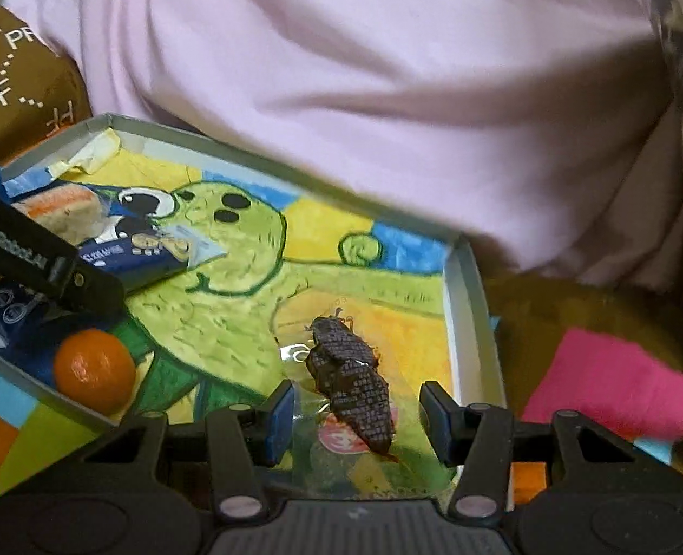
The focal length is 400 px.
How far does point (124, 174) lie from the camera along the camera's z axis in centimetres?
30.0

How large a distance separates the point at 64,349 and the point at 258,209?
20.4 centimetres

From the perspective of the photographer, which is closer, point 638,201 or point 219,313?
point 219,313

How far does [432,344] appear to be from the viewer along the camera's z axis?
259 millimetres

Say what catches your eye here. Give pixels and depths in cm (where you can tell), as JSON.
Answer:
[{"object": "orange fruit", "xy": [93, 370], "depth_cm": 13.7}, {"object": "pink cloth", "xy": [383, 80], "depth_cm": 29.8}, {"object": "clear-wrapped dark ridged snack", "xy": [350, 383]}]

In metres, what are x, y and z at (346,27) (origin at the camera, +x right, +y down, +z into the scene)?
(0.001, -0.208, 0.287)

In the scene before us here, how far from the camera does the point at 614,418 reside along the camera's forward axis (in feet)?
0.504

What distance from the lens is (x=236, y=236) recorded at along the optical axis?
0.283 metres

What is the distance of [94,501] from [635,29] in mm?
463

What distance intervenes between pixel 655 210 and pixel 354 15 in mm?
329

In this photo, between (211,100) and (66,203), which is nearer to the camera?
(66,203)

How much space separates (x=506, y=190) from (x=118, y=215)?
0.314 meters

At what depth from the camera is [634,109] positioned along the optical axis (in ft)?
0.995

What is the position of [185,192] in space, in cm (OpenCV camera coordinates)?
(-12.8, -7.0, 30.7)

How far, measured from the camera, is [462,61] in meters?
0.288

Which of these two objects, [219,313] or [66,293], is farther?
[219,313]

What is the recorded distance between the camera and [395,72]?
0.294 metres

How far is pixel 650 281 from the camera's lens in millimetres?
295
